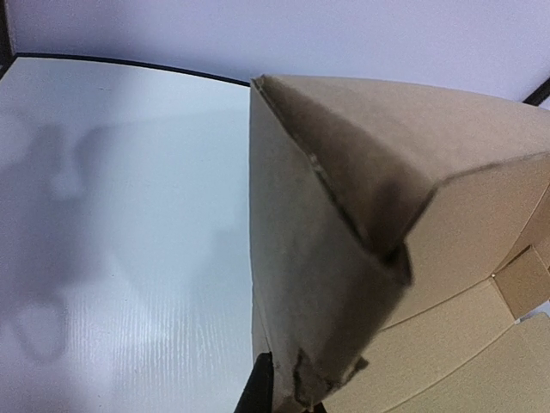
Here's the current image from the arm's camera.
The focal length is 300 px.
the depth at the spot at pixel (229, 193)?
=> Around 37.9 cm
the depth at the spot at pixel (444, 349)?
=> Around 19.5 cm
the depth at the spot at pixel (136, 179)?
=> Around 33.7 cm
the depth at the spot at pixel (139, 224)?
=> Around 31.2 cm
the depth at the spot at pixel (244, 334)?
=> Around 29.8 cm
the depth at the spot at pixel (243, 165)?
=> Around 40.7 cm
